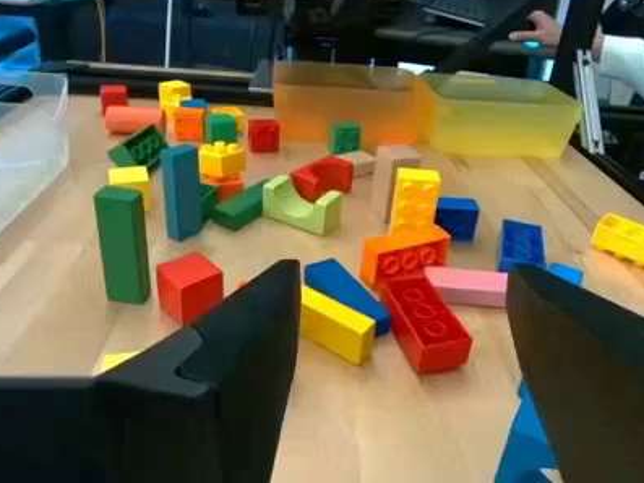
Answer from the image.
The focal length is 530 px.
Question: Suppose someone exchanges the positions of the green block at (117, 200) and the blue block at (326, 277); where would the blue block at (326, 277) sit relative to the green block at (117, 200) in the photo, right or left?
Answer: Left

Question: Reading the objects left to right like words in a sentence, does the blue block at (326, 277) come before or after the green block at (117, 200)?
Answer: After

